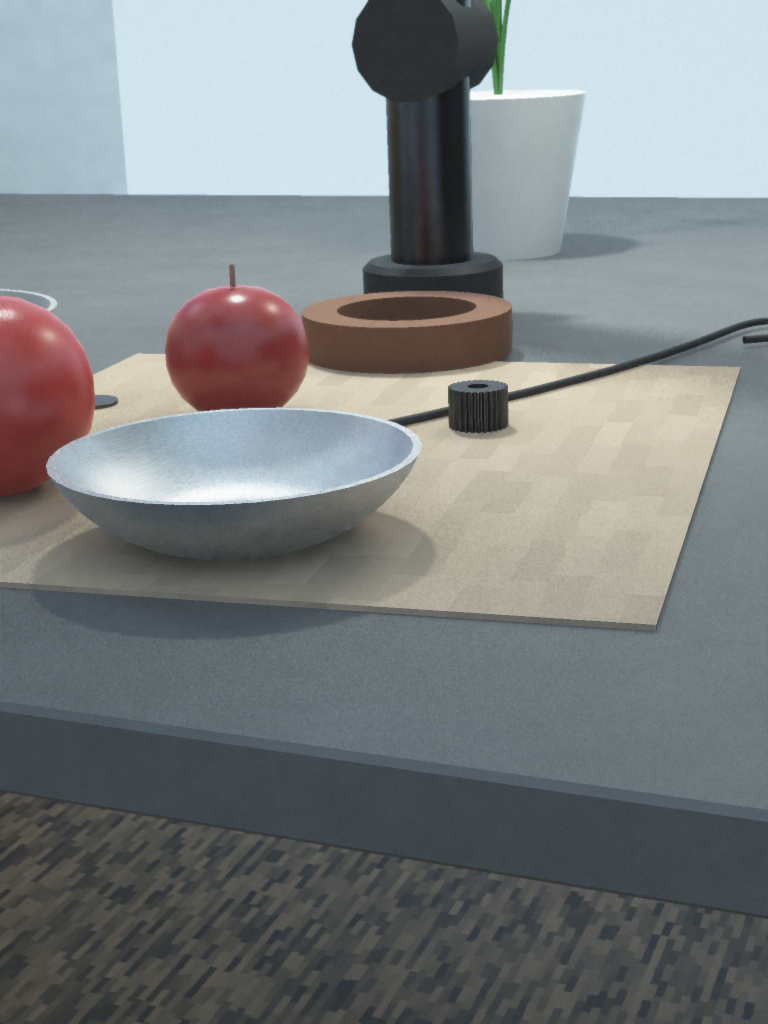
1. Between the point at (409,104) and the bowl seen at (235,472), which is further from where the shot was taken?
the point at (409,104)
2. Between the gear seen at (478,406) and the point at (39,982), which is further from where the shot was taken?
the point at (39,982)
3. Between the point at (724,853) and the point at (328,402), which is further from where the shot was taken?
the point at (328,402)
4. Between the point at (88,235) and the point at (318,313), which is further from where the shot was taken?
the point at (88,235)
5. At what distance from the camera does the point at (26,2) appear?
499.6 centimeters
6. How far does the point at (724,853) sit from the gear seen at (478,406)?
35.0 centimeters
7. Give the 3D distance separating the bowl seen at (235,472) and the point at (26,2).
477.6 centimeters
